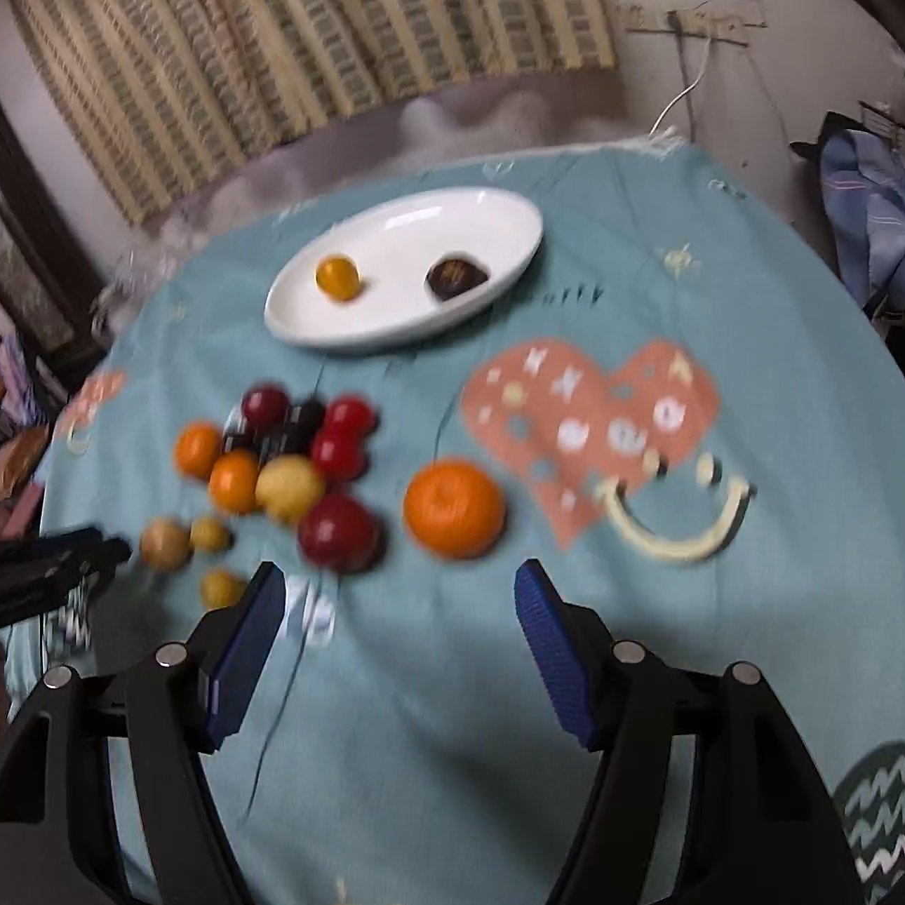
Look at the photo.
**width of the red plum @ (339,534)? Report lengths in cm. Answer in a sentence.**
The true width of the red plum @ (339,534) is 4.0 cm.

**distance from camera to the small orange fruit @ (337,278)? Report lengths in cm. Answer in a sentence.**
The camera is separated from the small orange fruit @ (337,278) by 35.3 cm.

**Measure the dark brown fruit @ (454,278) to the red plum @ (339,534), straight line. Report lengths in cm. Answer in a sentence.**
In the real scene, the dark brown fruit @ (454,278) and the red plum @ (339,534) are separated by 20.5 cm, point to point.

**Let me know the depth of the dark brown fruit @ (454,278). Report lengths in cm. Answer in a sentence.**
The dark brown fruit @ (454,278) lies at roughly 29.5 cm from the camera.

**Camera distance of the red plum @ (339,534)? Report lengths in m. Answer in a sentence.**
The range from the camera to the red plum @ (339,534) is 0.195 m.

